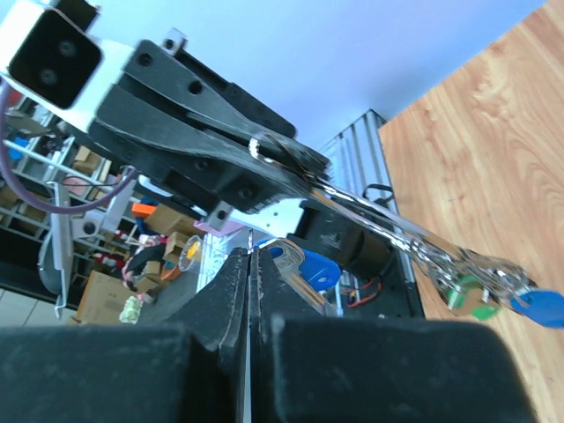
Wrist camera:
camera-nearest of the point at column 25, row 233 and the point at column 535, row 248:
The point at column 535, row 248.
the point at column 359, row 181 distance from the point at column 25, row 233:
162.7 inches.
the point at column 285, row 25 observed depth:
23.5 inches.
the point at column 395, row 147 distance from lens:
24.7 inches.
